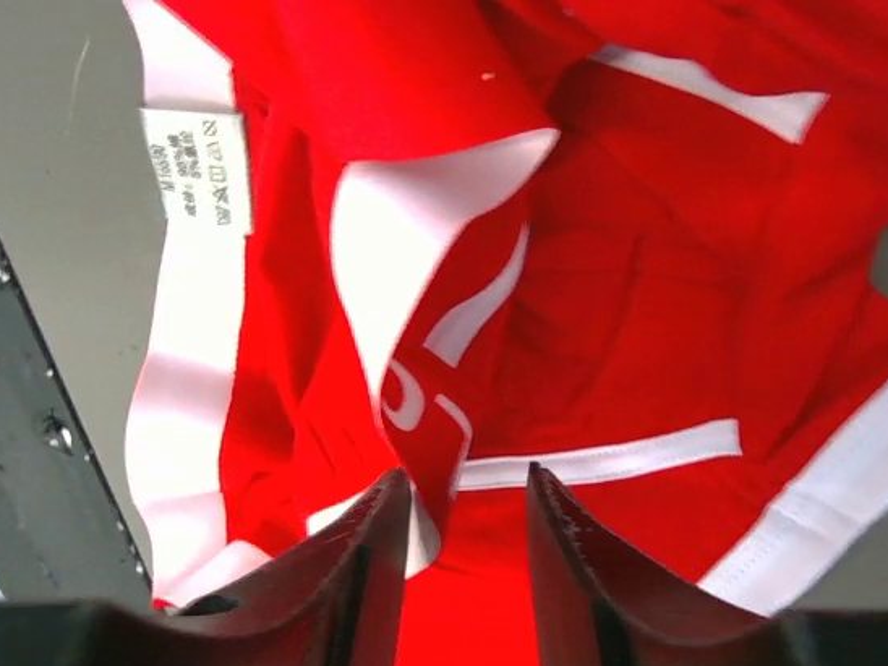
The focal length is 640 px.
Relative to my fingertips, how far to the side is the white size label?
Roughly 3 inches left.
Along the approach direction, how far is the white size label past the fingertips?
Approx. 3 inches.
